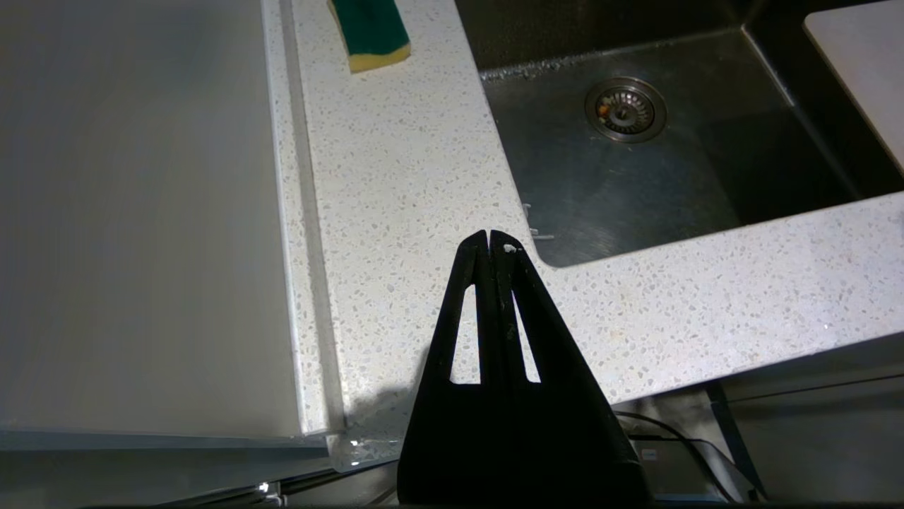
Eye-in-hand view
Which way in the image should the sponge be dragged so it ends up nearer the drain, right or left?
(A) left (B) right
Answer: (B)
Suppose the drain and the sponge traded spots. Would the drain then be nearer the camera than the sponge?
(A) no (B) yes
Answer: (B)
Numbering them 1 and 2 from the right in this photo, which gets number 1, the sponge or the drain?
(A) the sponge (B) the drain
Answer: (B)
